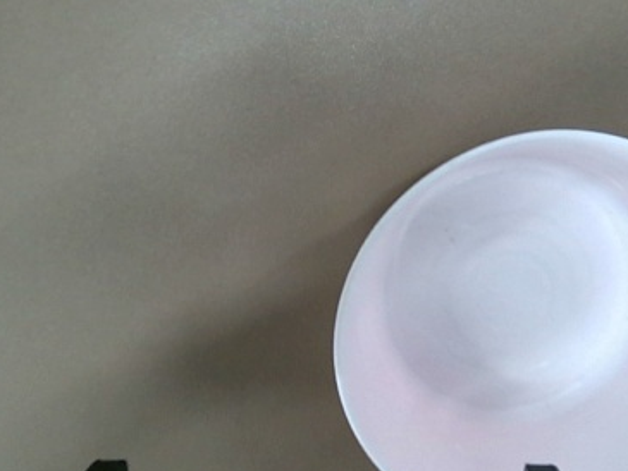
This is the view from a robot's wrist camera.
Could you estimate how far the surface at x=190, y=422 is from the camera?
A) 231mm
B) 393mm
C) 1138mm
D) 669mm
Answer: A) 231mm
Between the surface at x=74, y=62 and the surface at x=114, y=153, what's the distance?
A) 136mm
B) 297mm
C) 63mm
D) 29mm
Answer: D) 29mm
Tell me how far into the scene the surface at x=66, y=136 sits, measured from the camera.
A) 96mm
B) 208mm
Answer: B) 208mm
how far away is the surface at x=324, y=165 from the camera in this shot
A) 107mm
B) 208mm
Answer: B) 208mm
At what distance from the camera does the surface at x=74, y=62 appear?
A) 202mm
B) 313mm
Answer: A) 202mm
